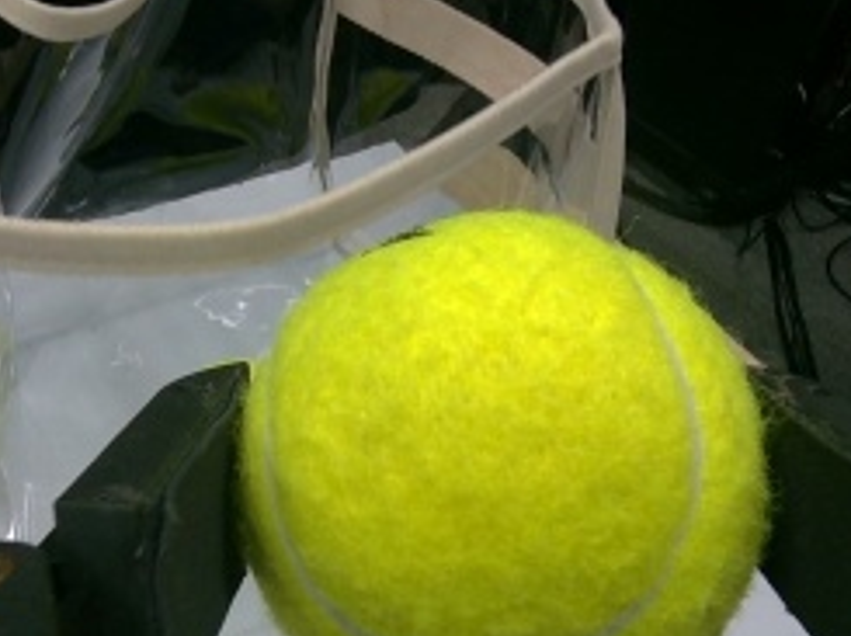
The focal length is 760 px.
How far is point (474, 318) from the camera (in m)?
0.062
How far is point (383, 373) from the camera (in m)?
0.063
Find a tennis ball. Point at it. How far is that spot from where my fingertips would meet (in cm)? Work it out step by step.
Where the fingertips would meet: pixel (488, 428), depth ≈ 11.2 cm
Tennis ball: pixel (505, 484), depth ≈ 5.8 cm
Ahead = object depth - fingertip depth = 5.8 - 11.2 = -5.4 cm
Right of the fingertips ≈ -0.3 cm
Down from the fingertips ≈ 0.0 cm
Total distance = sqrt(ahead^2 + right^2 + down^2) = sqrt((-5.4)^2 + (-0.3)^2 + 0.0^2) = 5.4 cm
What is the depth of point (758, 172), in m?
1.594
